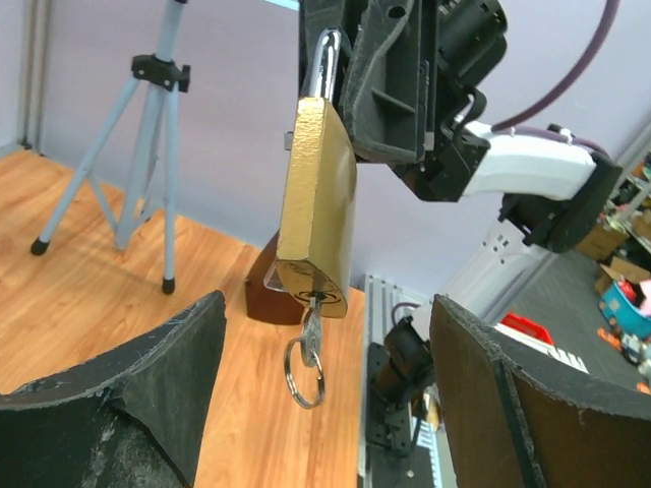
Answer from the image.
distance between the surface at <620, 222> and the surface at <78, 305> = 5262mm
the surface at <171, 125> ↔ the surface at <374, 155> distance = 466mm
d(the surface at <392, 191>, the surface at <618, 392>) = 806mm
camera-to-surface at <618, 392> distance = 71mm
the surface at <620, 222> range from camera = 4559mm
farther object (the surface at <245, 215> | the surface at <171, 125>) = The surface at <245, 215>
the surface at <392, 191> observed depth = 863mm
